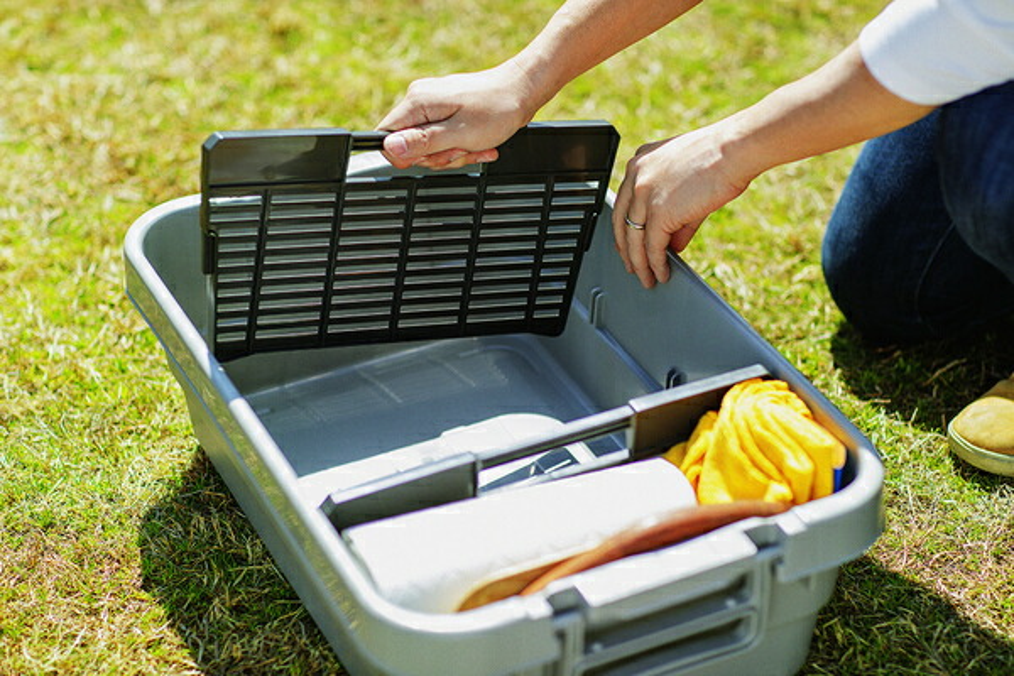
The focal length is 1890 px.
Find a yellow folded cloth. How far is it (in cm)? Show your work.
Location: (759, 448)
Opposite edges: (666, 453), (844, 448)
Span in pixels = √((844 - 666)² + (453 - 448)²) = 178 px
Real span ≈ 11.9 cm
Depth = focal length · real span / span in pixels = 1890 · 11.9 / 178 = 126.4 cm
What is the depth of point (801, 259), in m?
1.818
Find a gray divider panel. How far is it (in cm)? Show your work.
Location: (394, 237)
Opposite edges: (205, 254), (594, 220)
Span in pixels = √((594 - 205)² + (254 - 220)²) = 390 px
Real span ≈ 30.1 cm
Depth = focal length · real span / span in pixels = 1890 · 30.1 / 390 = 145.9 cm
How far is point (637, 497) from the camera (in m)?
1.265
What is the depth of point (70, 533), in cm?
144.5
